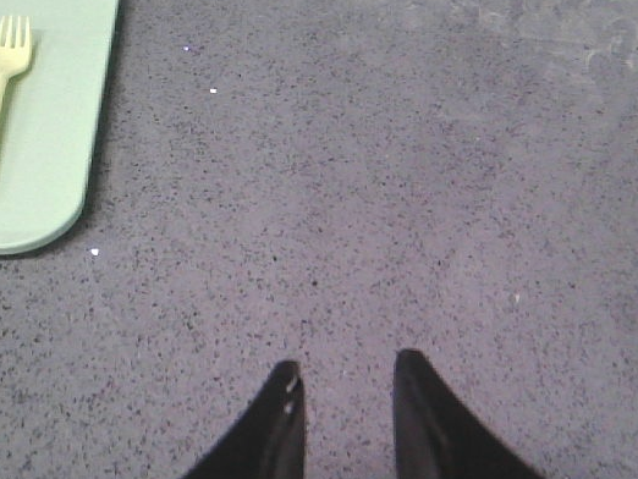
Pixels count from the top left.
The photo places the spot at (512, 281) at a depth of 34cm.
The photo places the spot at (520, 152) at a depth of 40cm.
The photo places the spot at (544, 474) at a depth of 27cm.
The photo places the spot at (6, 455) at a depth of 26cm.
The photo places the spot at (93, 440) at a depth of 27cm.
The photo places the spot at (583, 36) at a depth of 50cm.
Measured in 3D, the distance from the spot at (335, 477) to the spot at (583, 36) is 42cm.
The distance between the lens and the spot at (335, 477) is 27cm.
